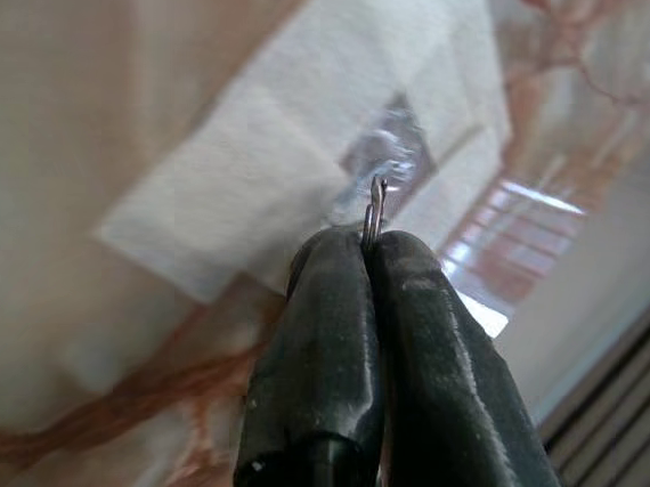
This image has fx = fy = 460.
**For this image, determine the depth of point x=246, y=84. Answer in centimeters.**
Estimated at 8.3 cm.

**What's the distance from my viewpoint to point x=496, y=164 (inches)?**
Depth: 6.3 in.

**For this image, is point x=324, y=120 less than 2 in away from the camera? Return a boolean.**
false

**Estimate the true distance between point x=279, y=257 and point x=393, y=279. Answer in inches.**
1.7 in or so.

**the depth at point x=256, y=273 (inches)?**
Point x=256, y=273 sits about 4.1 in away.

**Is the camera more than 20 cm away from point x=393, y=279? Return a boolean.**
false

